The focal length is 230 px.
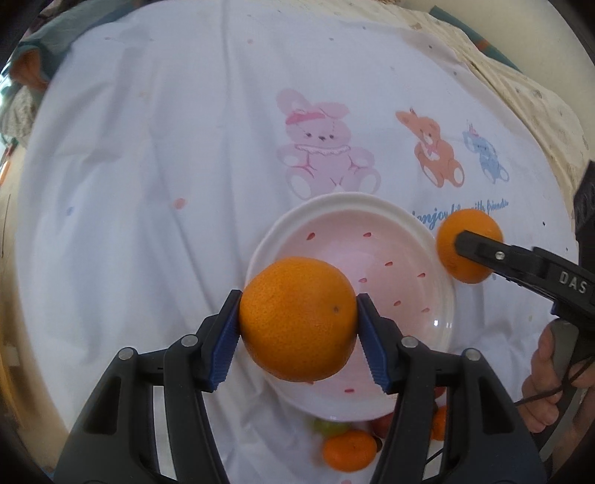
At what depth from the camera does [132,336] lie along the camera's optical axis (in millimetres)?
129

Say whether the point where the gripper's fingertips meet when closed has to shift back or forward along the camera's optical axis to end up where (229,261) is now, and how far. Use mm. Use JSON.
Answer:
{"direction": "forward", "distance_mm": 48}

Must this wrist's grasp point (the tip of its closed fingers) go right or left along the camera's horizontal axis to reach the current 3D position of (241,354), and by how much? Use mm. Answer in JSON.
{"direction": "left", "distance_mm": 43}

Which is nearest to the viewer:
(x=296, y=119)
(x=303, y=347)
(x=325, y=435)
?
(x=303, y=347)

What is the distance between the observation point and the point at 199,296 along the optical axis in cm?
16.1

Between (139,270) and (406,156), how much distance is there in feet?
1.026

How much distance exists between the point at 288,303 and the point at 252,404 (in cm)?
11.5

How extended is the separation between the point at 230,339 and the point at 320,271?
2.03 inches

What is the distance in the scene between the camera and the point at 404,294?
0.206 metres

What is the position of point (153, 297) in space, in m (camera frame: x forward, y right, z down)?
(0.145, -0.111, 0.044)

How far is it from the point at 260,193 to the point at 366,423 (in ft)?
0.777

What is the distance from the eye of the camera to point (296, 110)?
0.248 metres

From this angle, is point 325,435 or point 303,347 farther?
point 325,435

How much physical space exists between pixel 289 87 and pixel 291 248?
0.220m

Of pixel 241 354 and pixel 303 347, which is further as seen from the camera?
pixel 241 354

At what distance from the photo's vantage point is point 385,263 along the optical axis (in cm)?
21.4

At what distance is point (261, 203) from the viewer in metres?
0.202

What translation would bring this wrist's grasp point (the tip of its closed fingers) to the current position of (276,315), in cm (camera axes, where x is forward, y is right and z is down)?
(-4.1, -0.9, -0.4)

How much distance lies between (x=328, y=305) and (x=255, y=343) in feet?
0.118

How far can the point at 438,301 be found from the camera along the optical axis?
0.638 feet

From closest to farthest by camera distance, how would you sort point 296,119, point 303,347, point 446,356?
1. point 446,356
2. point 303,347
3. point 296,119

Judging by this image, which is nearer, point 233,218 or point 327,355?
point 327,355

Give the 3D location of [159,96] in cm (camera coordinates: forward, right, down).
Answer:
(20.4, -17.3, -17.5)

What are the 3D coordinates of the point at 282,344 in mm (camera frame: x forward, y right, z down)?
(86, -7, 43)

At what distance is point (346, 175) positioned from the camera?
236 mm

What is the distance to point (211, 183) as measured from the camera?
0.194 metres

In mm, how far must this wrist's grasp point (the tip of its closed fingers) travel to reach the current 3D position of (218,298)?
72
